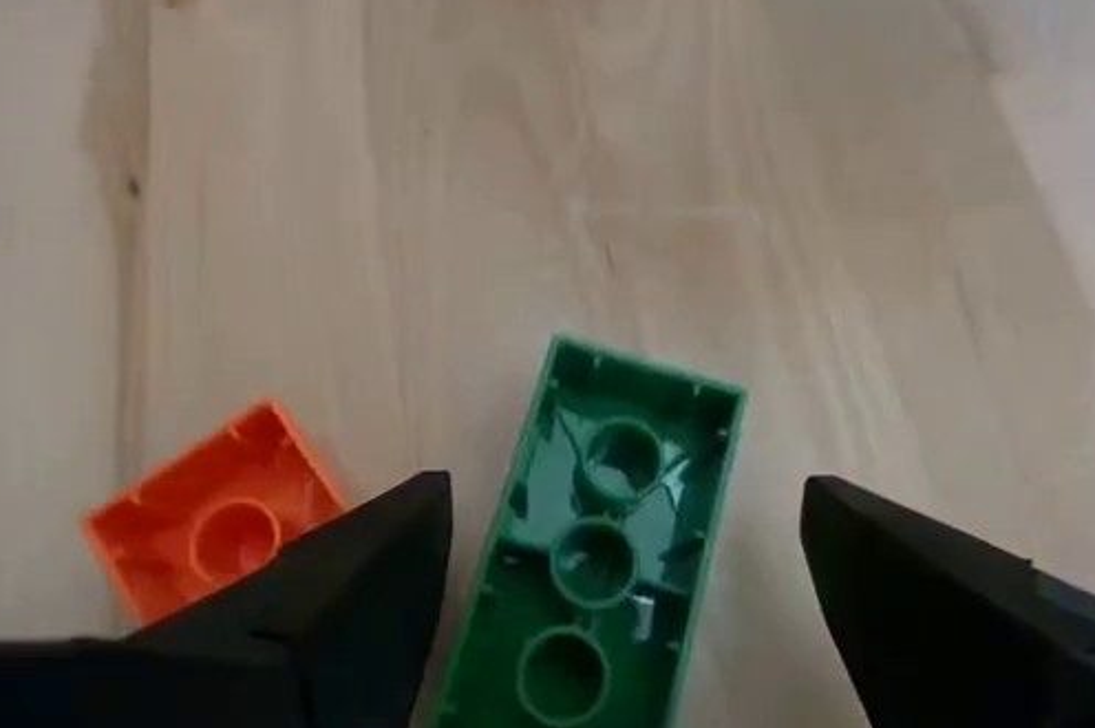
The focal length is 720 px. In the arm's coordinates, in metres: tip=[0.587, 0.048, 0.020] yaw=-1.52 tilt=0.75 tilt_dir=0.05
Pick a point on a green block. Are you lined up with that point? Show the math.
Green block: pixel (588, 557)
Spot straight below the gripper: (635, 495)
Offset right in the image ~ -0.007 m
Offset up in the image ~ -0.010 m
Image right, in the arm's axes = (cos(yaw), sin(yaw)) = (cos(-1.52), sin(-1.52)) = (0.051, -0.999)
Image up, in the arm's axes = (-sin(yaw), cos(yaw)) = (0.999, 0.051)
Move = offset right * image right + offset up * image up = -0.007 * (0.051, -0.999) + (-0.010) * (0.999, 0.051) = (-0.010, 0.006) m
Goal = tip + move = (0.587, 0.048) + (-0.010, 0.006) = (0.577, 0.054) m
Distance to move = sqrt((-0.010)**2 + 0.006**2) = 0.012 m
Lined up (within 0.02 m)? 0.012 < 0.02, so yes
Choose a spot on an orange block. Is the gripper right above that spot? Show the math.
Orange block: pixel (215, 515)
Spot straight below the gripper: (635, 495)
Offset right in the image ~ -0.059 m
Offset up in the image ~ -0.005 m
Image right, in the arm's axes = (cos(yaw), sin(yaw)) = (cos(-1.52), sin(-1.52)) = (0.051, -0.999)
Image up, in the arm's axes = (-sin(yaw), cos(yaw)) = (0.999, 0.051)
Move = offset right * image right + offset up * image up = -0.059 * (0.051, -0.999) + (-0.005) * (0.999, 0.051) = (-0.008, 0.059) m
Goal = tip + move = (0.587, 0.048) + (-0.008, 0.059) = (0.579, 0.107) m
Distance to move = sqrt((-0.008)**2 + 0.059**2) = 0.060 m
Lined up (within 0.02 m)? 0.060 >= 0.02, so no
